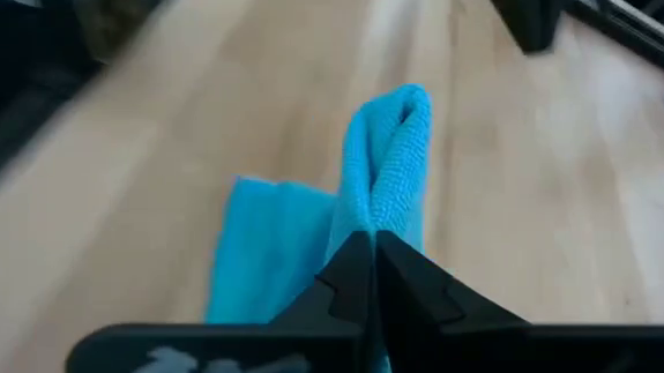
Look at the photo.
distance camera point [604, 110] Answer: Its depth is about 16.5 inches.
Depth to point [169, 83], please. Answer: About 8.7 inches from the camera.
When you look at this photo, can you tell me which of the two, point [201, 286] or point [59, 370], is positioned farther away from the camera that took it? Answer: Point [201, 286] is further.
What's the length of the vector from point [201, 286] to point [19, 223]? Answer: 3.2 inches or so.
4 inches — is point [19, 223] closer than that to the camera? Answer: no
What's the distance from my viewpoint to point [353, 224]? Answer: The depth is 4.4 inches.
